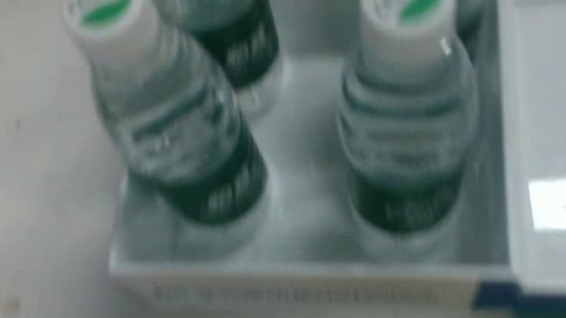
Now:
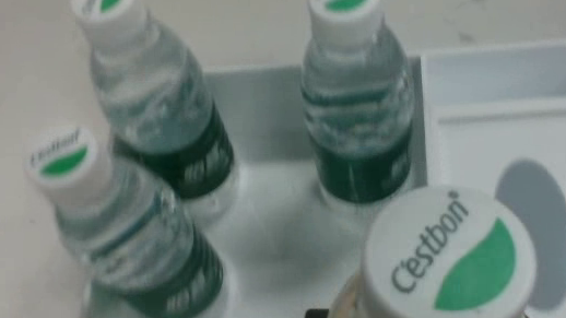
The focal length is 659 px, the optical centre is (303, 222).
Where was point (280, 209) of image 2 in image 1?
[326, 110]
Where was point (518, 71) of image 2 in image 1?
out of view
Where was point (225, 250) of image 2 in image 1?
[267, 154]
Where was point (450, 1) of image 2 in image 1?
out of view
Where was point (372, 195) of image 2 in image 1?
hidden
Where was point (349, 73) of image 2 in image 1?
out of view
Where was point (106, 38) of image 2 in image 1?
out of view
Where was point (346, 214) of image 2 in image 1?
hidden
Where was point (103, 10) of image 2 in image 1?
out of view
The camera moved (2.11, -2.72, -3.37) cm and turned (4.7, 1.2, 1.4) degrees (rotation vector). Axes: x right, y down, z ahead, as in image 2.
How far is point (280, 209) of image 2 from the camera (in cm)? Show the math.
In image 1: (326, 110)
Lens distortion: small
With the camera's turn undone = (326, 110) rotated by (-4.7, -1.2, -1.4) degrees = (310, 165)
Disparity in y = 165 - 209 = -44 px
Pixels from centre = 165 - 222 = -57 px
Depth = (focal length * move down - pixels from centre * move ahead) / disparity = (659 * (-2.72) - (-57) * (-3.37)) / (-44) = (-1792.48 - 192.09) / (-44) = -1984.57 / (-44) = 45.1 cm
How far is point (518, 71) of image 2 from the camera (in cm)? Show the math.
In image 1: out of view, so can't triangulate
Estimated depth: about 41.1 cm
